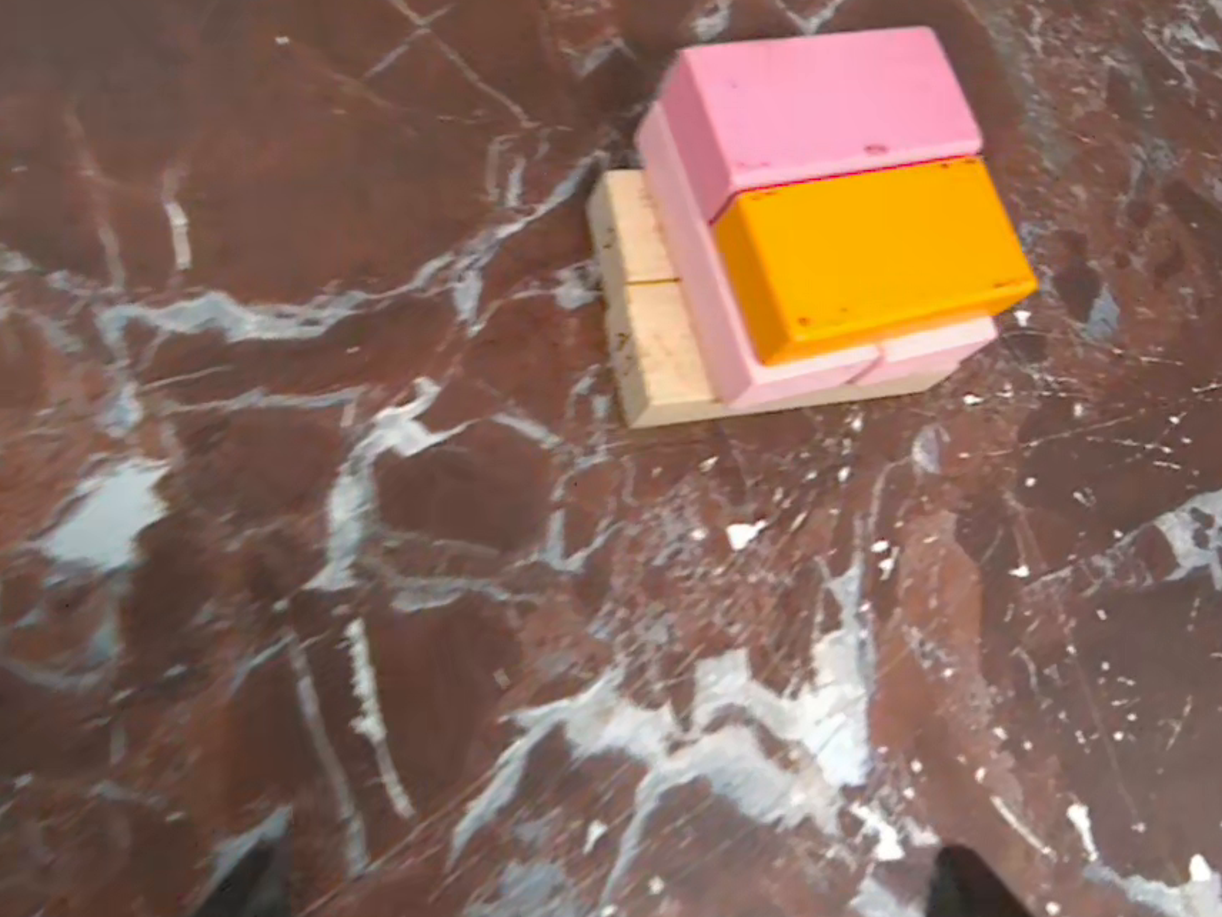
> Could you tell me whether the pink block at pixel (805, 109) would fit into a gap 5 cm wide?
yes
> Could you tell me whether the orange block at pixel (862, 257) would fit into a gap 2 cm wide?
no
